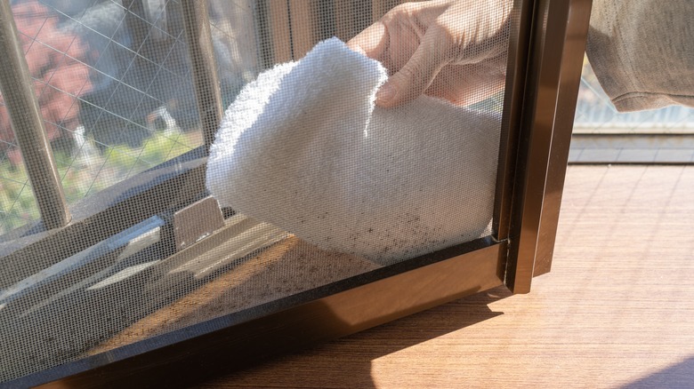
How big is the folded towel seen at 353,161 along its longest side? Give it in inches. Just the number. 9.1
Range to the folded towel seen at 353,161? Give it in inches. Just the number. 27.5
